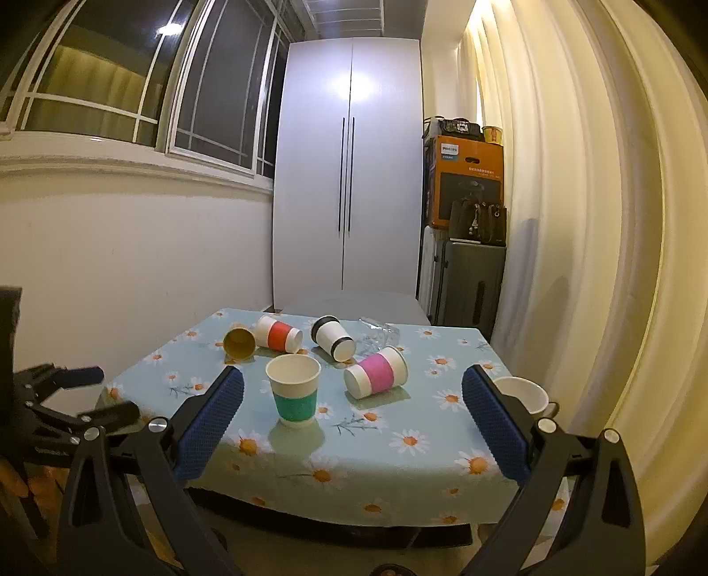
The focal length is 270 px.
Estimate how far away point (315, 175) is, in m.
1.68
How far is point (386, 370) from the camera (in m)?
0.43
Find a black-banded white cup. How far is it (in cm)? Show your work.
Pixel: (333, 339)
Edge pixels: (316, 320), (351, 357)
Apparent size = sqrt((351 - 316)^2 + (357 - 320)^2) = 51 px
Physical size ≈ 11.0 cm
Distance = focal length * physical size / apparent size = 270 * 11.0 / 51 = 58.2 cm
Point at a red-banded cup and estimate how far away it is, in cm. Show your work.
Pixel: (279, 335)
Edge pixels: (253, 328), (302, 342)
Apparent size = sqrt((302 - 253)^2 + (342 - 328)^2) = 51 px
Physical size ≈ 11.0 cm
Distance = focal length * physical size / apparent size = 270 * 11.0 / 51 = 58.2 cm
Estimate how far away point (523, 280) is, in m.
1.05
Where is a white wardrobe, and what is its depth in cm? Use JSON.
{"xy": [350, 191], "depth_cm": 168.3}
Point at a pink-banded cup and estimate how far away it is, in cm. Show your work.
Pixel: (376, 372)
Edge pixels: (345, 385), (406, 362)
Apparent size = sqrt((406 - 345)^2 + (385 - 362)^2) = 65 px
Physical size ≈ 10.8 cm
Distance = focal length * physical size / apparent size = 270 * 10.8 / 65 = 44.9 cm
